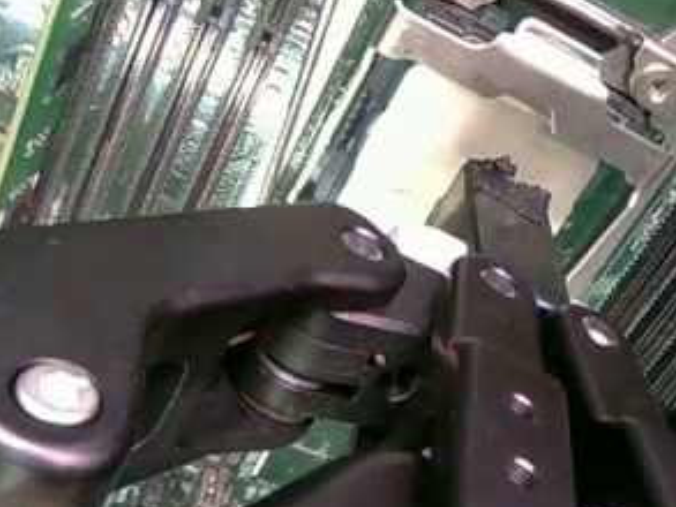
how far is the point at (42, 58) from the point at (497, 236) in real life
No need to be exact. 78 millimetres
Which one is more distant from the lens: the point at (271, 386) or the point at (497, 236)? The farther one is the point at (497, 236).
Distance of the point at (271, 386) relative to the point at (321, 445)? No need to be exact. 123 millimetres or so.
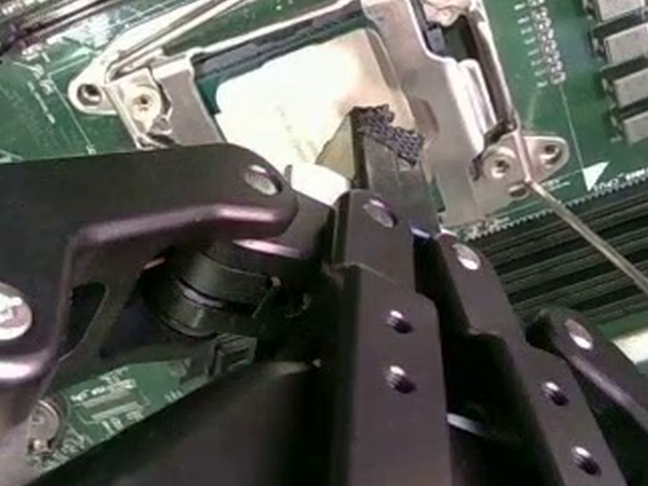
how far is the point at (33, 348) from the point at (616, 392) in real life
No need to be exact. 80 millimetres
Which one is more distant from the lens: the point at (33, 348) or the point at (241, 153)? The farther one is the point at (241, 153).
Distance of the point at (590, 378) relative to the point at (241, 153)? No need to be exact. 60 millimetres or so.
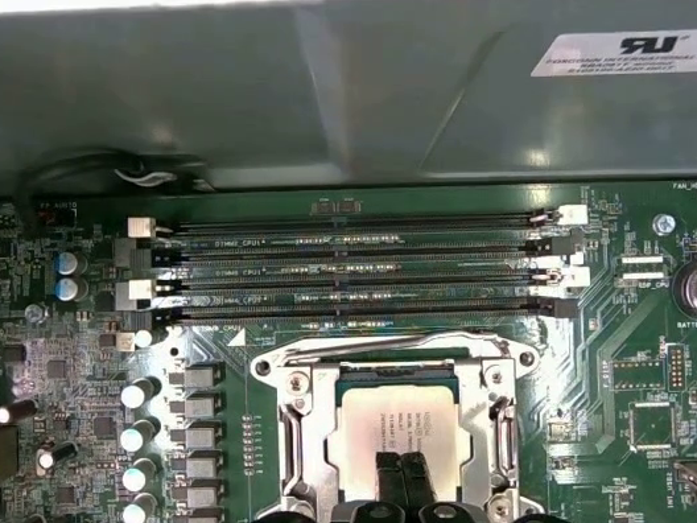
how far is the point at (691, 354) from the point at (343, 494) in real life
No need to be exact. 134 millimetres
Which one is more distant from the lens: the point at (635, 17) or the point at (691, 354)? The farther one is the point at (691, 354).
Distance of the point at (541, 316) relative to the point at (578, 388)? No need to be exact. 30 millimetres or so.
